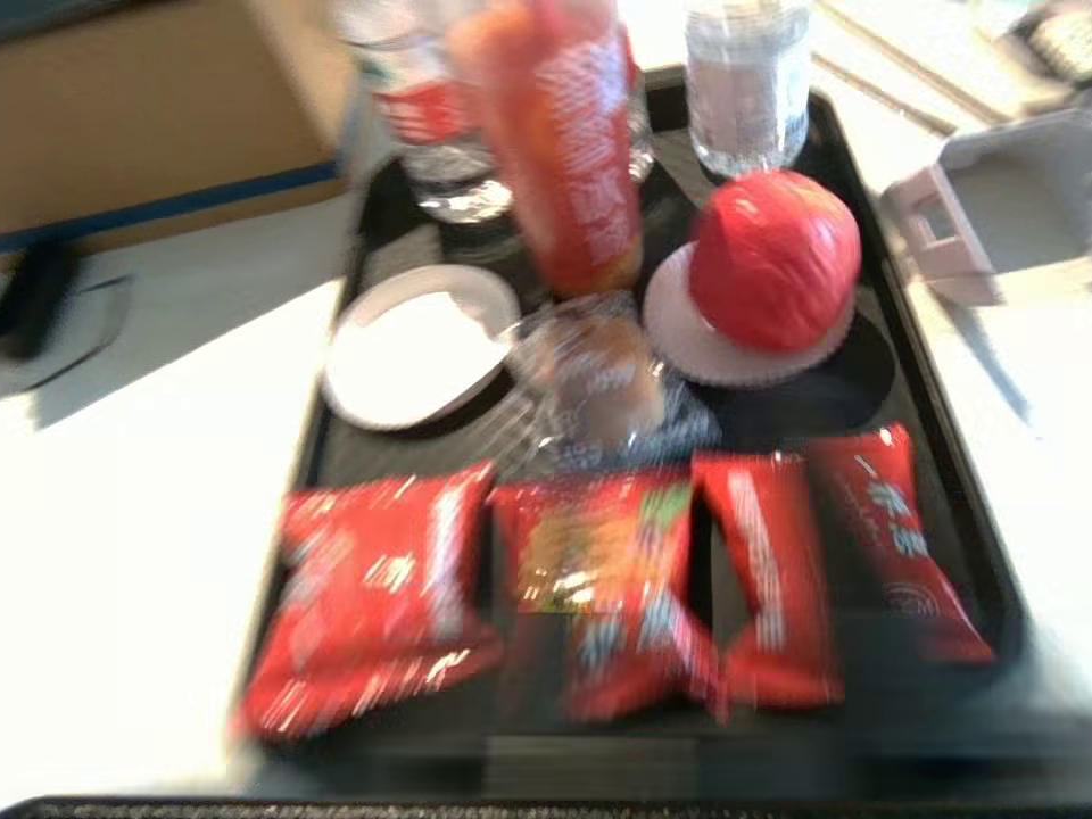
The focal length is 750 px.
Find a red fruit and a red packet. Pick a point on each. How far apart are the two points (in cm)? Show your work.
Red fruit: pixel (776, 257), depth: about 30.0 cm
Red packet: pixel (867, 464), depth: about 30.6 cm
Gap in the image plane: about 9.3 cm
Depth gap = 30.6 - 30.0 = 0.6 cm
Distance = sqrt(gap in the image plane^2 + depth gap^2) = sqrt(9.3^2 + 0.6^2) = 9.3 cm
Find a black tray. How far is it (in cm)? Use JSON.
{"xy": [871, 388], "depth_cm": 34.5}
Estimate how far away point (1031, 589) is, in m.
0.277
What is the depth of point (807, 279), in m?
0.303
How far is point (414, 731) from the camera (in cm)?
29.1
